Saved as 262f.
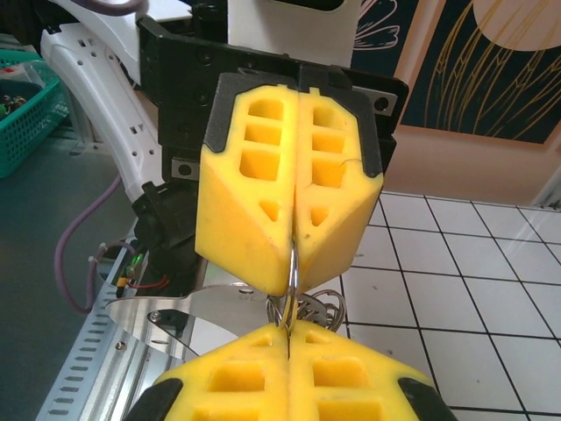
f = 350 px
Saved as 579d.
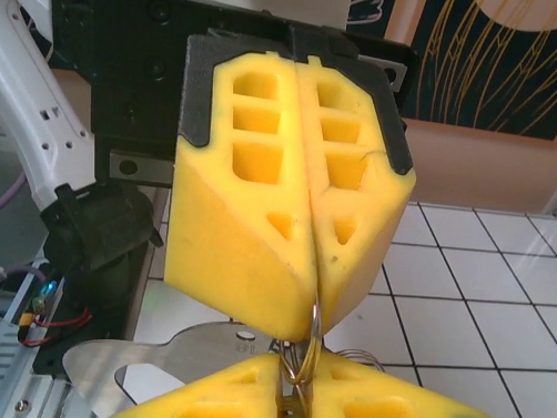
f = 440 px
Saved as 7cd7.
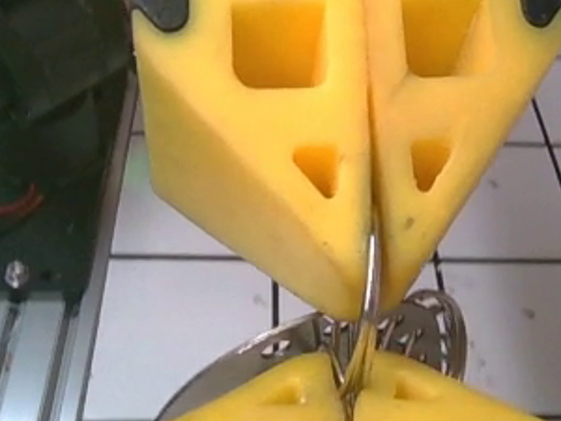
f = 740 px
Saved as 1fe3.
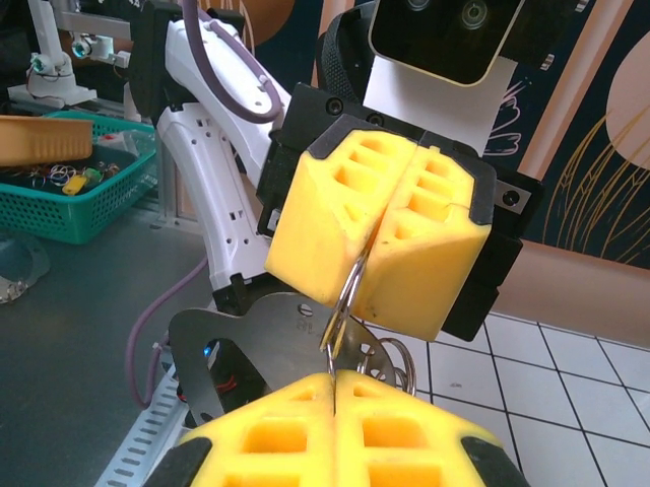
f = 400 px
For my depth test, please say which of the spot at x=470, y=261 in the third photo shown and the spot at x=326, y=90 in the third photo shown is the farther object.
The spot at x=470, y=261 in the third photo shown.
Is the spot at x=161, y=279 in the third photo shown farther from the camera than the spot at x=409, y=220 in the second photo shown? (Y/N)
N.
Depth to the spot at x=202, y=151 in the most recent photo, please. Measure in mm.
410 mm.
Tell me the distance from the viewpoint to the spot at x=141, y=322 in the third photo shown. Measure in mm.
426 mm.
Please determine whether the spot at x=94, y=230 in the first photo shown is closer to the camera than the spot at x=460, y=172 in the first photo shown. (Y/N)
Y.
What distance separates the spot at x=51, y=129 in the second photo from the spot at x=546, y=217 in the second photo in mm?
768 mm.
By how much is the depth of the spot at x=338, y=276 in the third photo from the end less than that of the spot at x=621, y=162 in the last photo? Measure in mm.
533 mm.
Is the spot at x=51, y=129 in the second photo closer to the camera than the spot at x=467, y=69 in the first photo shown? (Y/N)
Y.
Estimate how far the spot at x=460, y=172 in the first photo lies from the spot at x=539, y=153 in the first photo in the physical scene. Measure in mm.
160 mm.
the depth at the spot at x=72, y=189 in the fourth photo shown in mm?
592 mm.
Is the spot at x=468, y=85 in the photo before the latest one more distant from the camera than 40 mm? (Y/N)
Y.
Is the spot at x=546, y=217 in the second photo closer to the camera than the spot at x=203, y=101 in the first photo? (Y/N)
N.
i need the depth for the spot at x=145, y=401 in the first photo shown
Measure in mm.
58 mm.
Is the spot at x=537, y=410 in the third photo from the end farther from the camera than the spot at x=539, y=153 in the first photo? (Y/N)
N.
